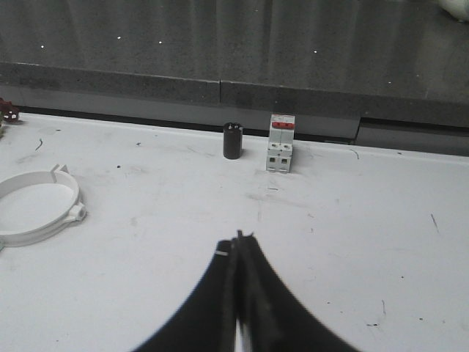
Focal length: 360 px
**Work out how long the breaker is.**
It's about 8.3 centimetres long.

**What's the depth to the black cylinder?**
That's 53.4 centimetres.

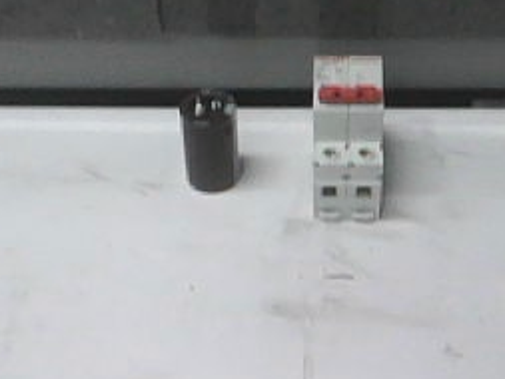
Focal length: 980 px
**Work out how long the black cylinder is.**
It's about 5.5 centimetres long.

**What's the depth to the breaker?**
That's 48.8 centimetres.

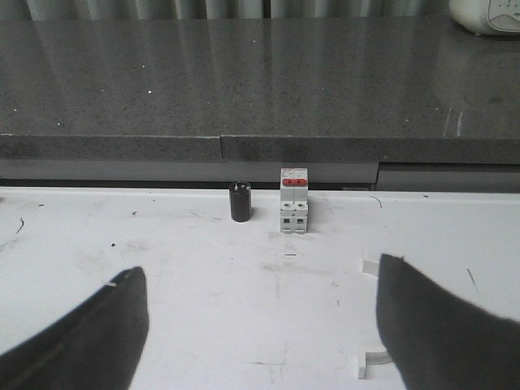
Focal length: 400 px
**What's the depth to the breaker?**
That's 50.5 centimetres.

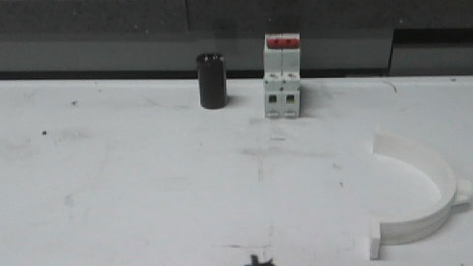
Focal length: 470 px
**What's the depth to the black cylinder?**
That's 47.5 centimetres.

